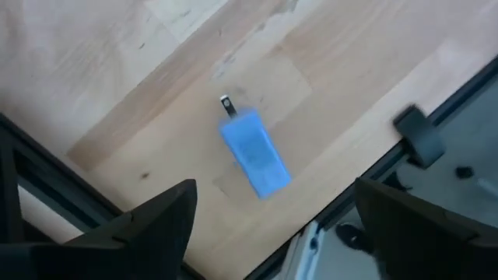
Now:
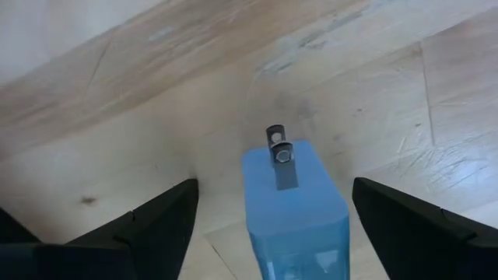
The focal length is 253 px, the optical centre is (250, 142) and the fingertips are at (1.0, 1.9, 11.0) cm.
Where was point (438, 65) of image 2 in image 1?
[293, 51]
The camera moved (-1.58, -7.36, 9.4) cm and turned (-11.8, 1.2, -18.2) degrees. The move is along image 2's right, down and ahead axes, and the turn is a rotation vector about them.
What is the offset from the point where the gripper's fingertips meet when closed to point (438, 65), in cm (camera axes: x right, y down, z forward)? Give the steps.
Match in image 1: (293, 51)
Lens distortion: small
Corrected for the turn = (293, 51) rotated by (11.8, -1.2, 18.2) degrees = (329, 8)
Disparity in x = 329 - 438 = -109 px
Pixels from centre = 329 - 250 = 79 px
Depth = (focal length · move right - pixels from centre · move ahead) / disparity = (253 · (-1.58) - 79 · 9.4) / (-109) = (-399.74 - 742.6) / (-109) = -1142.34 / (-109) = 10.5 cm
Right of the camera = (x - centre x) · depth / focal length = (438 - 250) · 10.5 / 253 = 7.8 cm
Down from the camera = (y - centre y) · depth / focal length = (65 - 142) · 10.5 / 253 = -3.2 cm
Offset = (right, down, depth) - fingertips = (7.8, -3.2, 10.5) - (1.0, 1.9, 11.0) = (6.8, -5.1, -0.5) cm
Between the fingers? no
